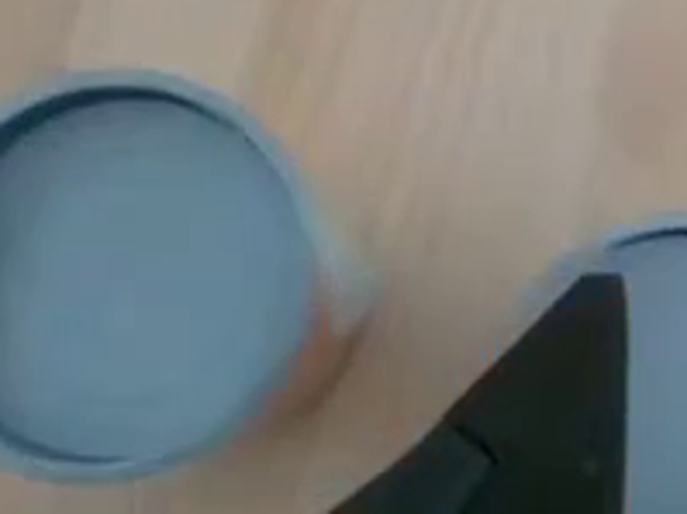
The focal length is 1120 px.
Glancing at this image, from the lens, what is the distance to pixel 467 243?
0.262 metres

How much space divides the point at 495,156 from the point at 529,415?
0.632 feet

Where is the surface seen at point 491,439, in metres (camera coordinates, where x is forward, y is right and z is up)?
(0.072, 0.010, -0.012)

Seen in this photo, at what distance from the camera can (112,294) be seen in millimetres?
189

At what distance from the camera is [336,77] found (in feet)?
0.885

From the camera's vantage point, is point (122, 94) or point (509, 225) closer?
point (122, 94)

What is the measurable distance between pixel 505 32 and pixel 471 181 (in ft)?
0.123

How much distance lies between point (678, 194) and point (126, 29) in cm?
13.7

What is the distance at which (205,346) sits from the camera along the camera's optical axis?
186 millimetres

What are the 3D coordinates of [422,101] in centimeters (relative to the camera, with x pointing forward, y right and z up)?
(26.7, 2.0, 3.7)

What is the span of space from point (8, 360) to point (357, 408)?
92mm

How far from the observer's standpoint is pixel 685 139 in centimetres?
25.8

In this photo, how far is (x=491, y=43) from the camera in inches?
10.47

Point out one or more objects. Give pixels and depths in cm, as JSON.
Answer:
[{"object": "blue-topped tin can", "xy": [678, 394], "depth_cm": 18.4}]

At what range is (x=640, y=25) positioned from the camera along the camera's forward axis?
26.2 cm

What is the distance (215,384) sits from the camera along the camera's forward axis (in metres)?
0.184
